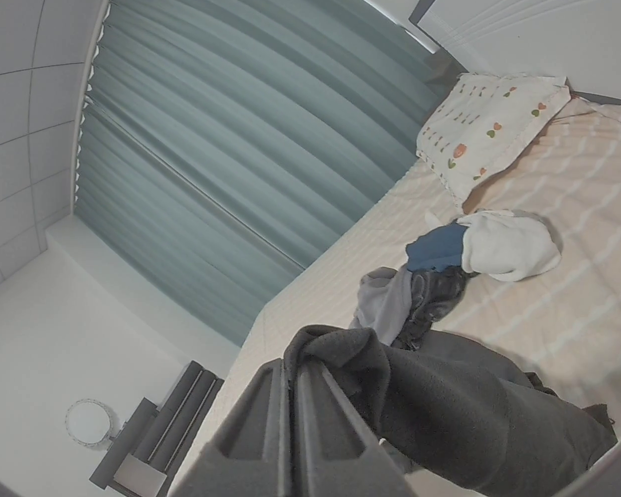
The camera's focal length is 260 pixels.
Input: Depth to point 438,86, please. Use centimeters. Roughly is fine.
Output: Approximately 123 centimeters
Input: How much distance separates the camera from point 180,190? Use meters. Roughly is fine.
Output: Approximately 1.97 meters
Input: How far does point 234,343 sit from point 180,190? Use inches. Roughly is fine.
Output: Approximately 79 inches
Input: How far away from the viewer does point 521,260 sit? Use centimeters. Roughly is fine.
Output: Approximately 36 centimeters
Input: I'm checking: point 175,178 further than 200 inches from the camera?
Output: Nope
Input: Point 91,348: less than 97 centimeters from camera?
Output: Nope
